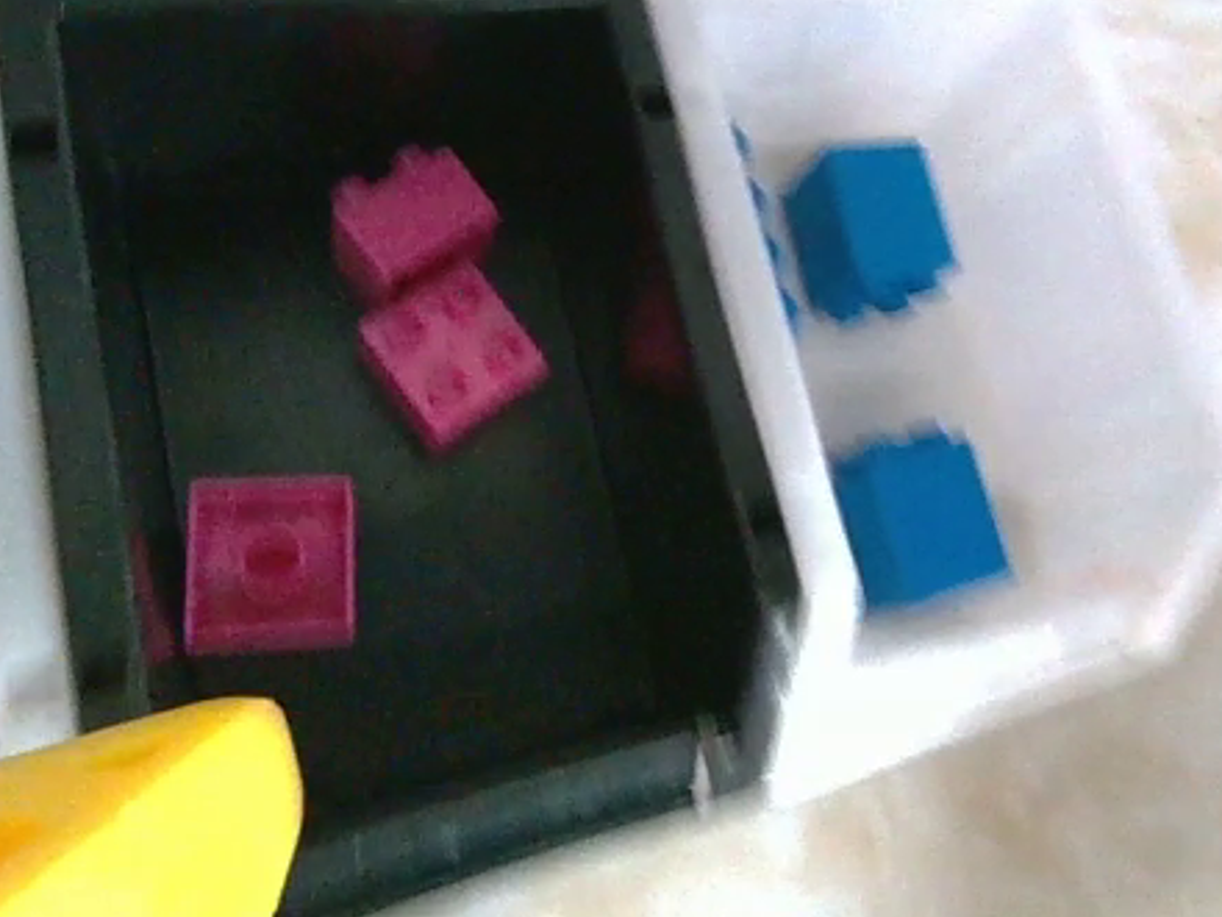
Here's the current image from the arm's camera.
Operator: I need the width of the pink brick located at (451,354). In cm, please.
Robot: 3.3
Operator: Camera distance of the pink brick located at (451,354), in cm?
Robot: 25.4
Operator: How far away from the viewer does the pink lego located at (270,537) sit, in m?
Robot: 0.227
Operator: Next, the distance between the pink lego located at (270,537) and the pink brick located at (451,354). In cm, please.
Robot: 5.6
